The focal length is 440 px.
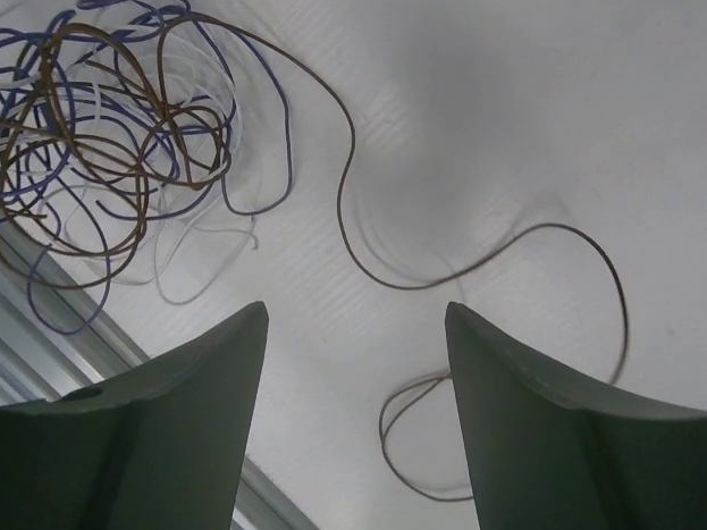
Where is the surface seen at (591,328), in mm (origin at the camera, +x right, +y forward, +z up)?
(137, 253, -36)

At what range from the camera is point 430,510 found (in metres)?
0.304

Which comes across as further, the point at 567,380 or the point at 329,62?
the point at 329,62

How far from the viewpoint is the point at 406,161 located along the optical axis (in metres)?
0.237

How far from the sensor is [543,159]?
0.751ft

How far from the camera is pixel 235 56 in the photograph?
231mm

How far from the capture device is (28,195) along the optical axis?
268 mm

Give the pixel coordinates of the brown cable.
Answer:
(480, 262)

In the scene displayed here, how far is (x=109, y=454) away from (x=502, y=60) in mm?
229

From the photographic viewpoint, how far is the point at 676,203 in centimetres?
22.8

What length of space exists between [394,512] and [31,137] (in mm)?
325

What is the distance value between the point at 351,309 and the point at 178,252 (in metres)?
0.110

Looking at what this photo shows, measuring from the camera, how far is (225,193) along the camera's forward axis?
25.4 cm

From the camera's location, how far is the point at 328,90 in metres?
0.229

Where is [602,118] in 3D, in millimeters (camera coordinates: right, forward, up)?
(125, 220, 74)

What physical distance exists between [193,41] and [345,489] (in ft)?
0.966

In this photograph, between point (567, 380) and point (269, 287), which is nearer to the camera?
point (567, 380)

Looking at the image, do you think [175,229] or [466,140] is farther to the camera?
[175,229]
